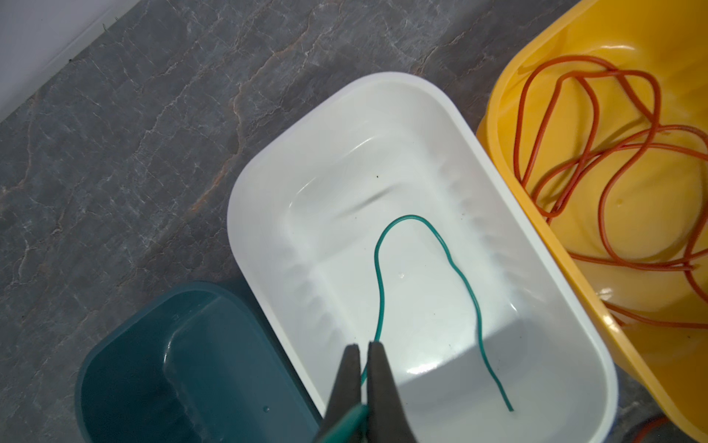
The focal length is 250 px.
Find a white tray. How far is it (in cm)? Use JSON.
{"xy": [384, 155], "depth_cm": 21.1}
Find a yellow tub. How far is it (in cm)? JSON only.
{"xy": [650, 35], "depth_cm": 17.3}
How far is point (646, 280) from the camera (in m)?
0.186
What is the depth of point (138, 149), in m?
0.251
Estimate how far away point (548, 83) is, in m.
0.190
